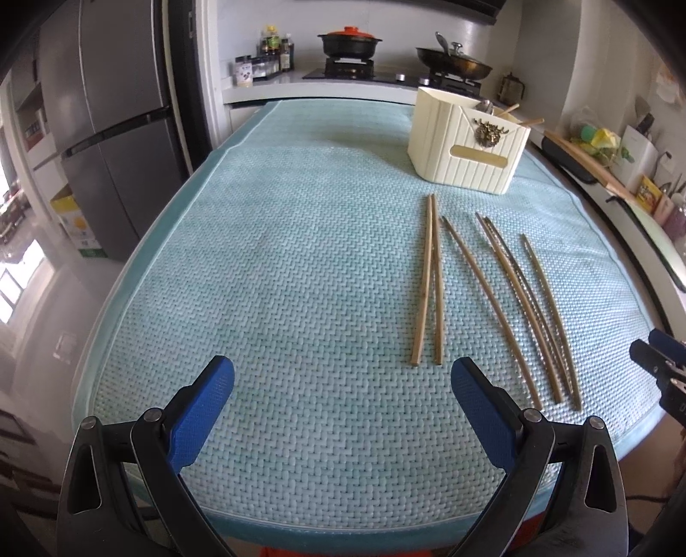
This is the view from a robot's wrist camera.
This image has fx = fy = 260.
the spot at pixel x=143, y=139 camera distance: 655 mm
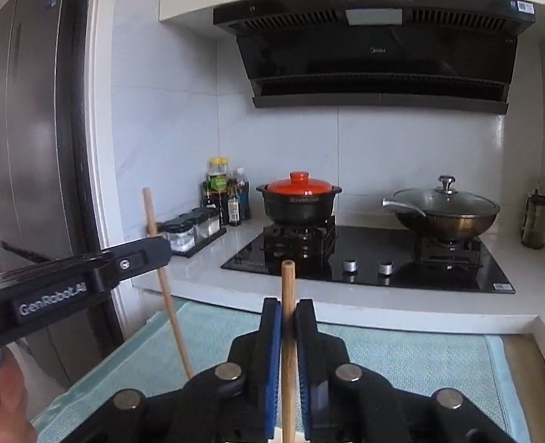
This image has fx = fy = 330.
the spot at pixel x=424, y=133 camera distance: 1026 mm
